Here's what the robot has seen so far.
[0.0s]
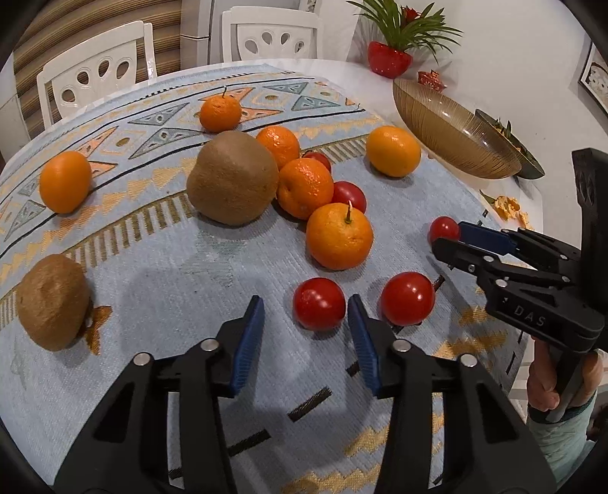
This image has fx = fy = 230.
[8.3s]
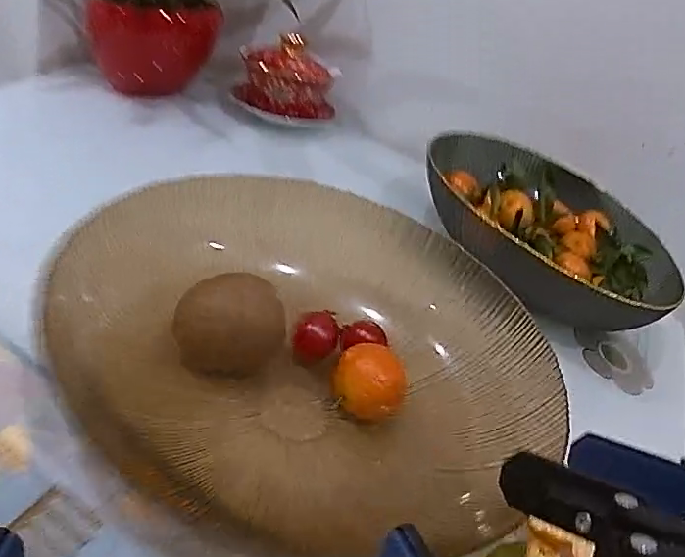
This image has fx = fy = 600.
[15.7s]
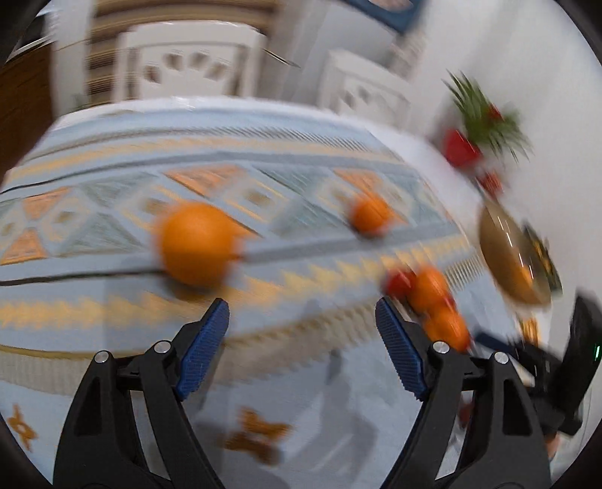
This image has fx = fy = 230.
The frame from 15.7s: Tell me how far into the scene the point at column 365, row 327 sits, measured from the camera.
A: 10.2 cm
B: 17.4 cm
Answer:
B
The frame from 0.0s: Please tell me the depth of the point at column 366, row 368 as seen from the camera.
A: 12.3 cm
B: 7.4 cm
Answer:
B
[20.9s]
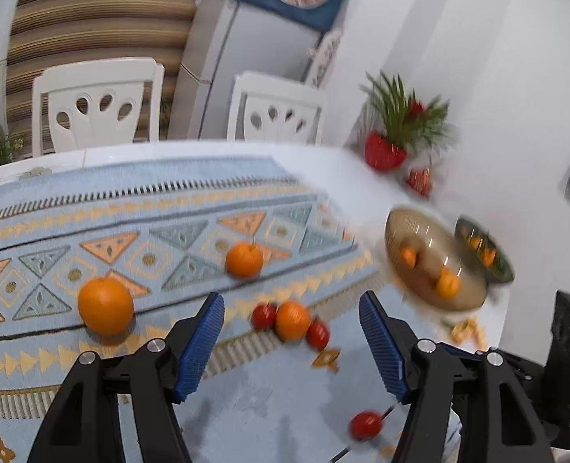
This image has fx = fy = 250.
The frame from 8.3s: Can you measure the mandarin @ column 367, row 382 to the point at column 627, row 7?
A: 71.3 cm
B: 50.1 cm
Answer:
B
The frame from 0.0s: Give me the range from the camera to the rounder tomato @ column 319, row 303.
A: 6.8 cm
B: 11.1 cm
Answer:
B
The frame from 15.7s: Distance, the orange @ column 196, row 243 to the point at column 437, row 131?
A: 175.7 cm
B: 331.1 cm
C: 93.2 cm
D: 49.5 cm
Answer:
C
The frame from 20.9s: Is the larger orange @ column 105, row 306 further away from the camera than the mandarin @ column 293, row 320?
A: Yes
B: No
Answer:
B
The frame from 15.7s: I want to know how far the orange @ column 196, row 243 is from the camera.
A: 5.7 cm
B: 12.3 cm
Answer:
B
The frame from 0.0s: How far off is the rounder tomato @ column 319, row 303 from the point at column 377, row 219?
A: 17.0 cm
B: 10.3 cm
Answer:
B
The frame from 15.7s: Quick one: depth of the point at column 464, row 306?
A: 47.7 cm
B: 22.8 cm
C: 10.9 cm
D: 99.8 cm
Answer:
B
